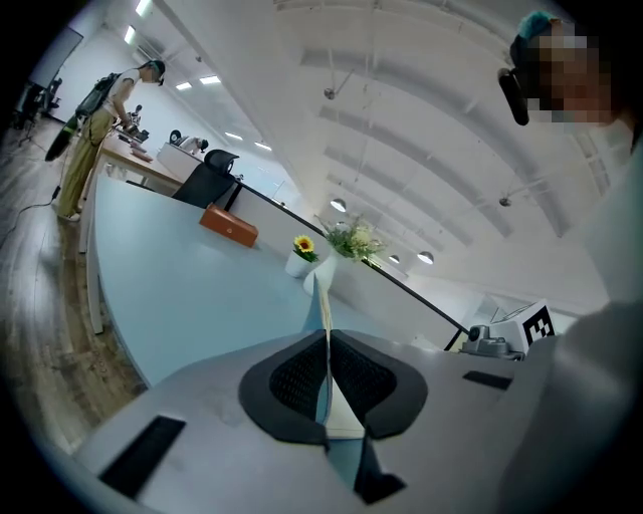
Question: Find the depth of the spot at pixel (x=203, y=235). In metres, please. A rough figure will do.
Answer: 0.43 metres

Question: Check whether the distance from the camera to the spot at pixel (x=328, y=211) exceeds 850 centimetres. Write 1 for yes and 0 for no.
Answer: 0

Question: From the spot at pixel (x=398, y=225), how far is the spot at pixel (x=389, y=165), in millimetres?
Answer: 2240 millimetres

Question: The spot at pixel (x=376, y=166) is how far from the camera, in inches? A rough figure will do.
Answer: 143 inches

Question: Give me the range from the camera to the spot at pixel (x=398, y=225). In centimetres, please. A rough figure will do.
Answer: 496 centimetres

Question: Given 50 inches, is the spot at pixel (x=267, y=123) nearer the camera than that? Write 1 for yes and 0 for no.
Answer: 0

